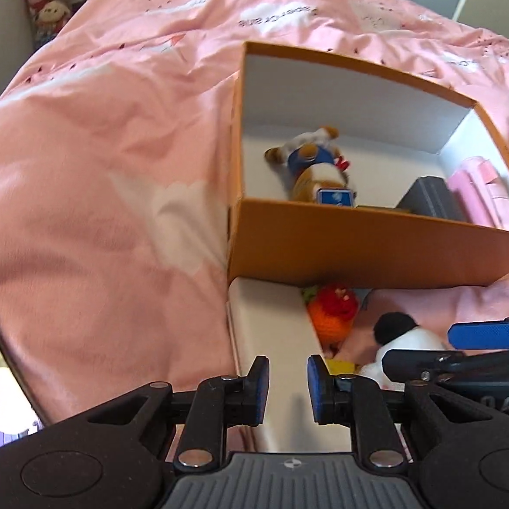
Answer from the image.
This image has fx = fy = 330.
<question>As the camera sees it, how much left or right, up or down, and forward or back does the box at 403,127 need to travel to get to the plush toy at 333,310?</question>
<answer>11.6 centimetres left, 23.4 centimetres down and 12.2 centimetres back</answer>
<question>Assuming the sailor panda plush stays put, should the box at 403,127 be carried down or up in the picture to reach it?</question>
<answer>Down</answer>
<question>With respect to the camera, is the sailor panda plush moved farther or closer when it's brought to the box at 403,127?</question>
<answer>Farther</answer>
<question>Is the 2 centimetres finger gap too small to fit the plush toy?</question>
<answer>Yes</answer>
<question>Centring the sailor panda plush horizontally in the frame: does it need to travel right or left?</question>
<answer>Left</answer>
